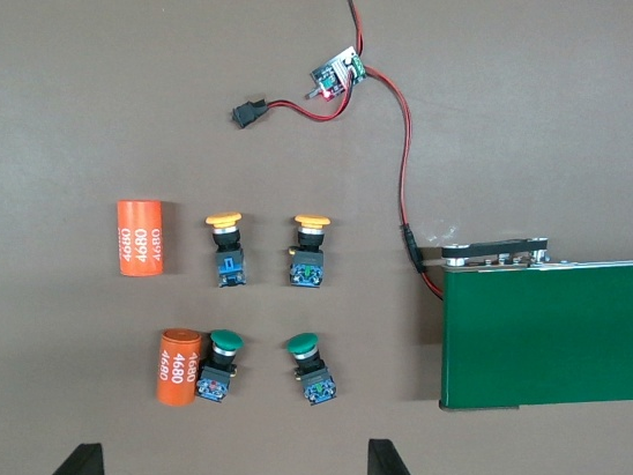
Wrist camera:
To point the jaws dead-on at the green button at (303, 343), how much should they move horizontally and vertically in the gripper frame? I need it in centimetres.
The gripper should go 5.1 centimetres right and 3.9 centimetres down.
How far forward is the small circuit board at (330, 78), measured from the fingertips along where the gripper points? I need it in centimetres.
33.7 centimetres.
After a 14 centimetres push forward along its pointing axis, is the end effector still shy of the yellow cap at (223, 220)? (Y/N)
Y
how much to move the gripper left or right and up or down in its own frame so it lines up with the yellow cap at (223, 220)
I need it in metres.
The in-plane displacement from the gripper axis to the yellow cap at (223, 220) amounts to 0.037 metres left and 0.101 metres up.
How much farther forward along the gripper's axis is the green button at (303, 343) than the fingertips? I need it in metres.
I'd say 0.347 metres.
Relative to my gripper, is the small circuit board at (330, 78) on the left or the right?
Looks like right.
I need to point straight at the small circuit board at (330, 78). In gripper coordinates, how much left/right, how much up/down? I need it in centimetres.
Move 7.8 centimetres right and 25.3 centimetres up.
